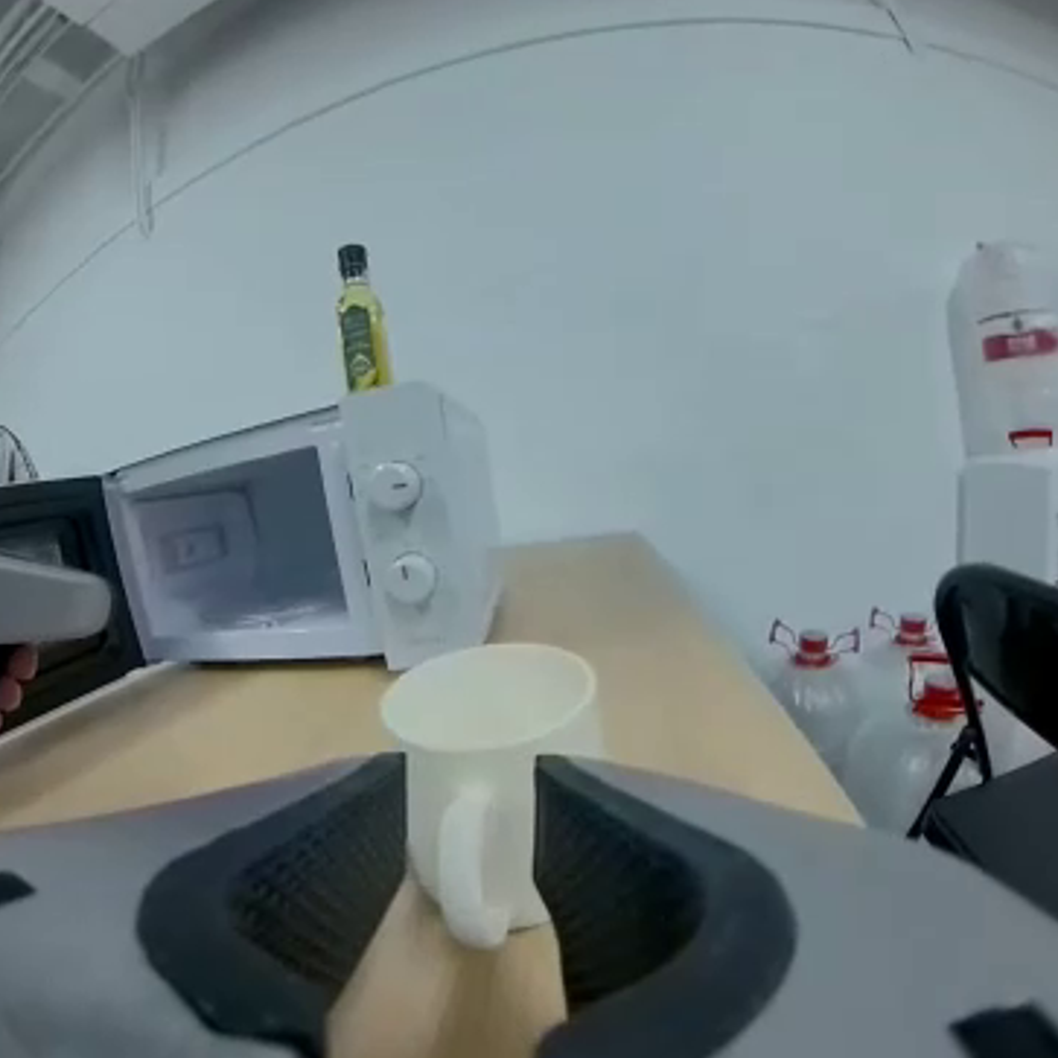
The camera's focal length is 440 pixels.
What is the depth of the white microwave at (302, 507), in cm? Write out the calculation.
Physical size ≈ 22.8 cm
Edge pixels: (285, 422), (332, 656)
Apparent size = √((332 - 285)² + (656 - 422)²) = 239 px
Distance = focal length · physical size / apparent size = 440 · 22.8 / 239 = 42.0 cm
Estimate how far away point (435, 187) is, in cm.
95.1
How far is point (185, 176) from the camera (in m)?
1.104
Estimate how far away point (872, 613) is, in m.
0.806
